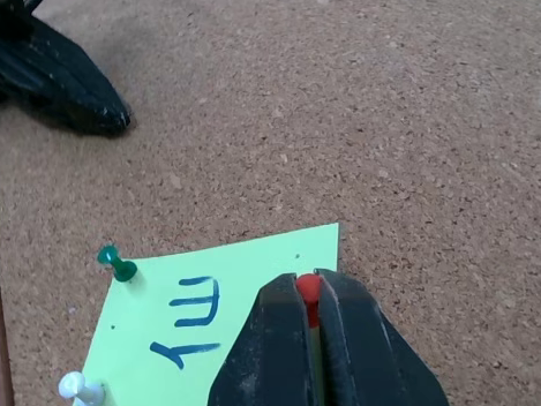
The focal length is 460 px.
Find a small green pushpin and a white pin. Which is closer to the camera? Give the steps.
Small green pushpin: pixel (126, 268), depth ≈ 14.4 cm
White pin: pixel (88, 397), depth ≈ 12.0 cm
Compare the depths: 12.0 < 14.4
Closer to the camera: white pin
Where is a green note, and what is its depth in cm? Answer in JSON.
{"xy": [170, 324], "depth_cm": 13.3}
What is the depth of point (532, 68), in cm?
16.9
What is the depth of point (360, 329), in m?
0.074
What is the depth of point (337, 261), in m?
0.136
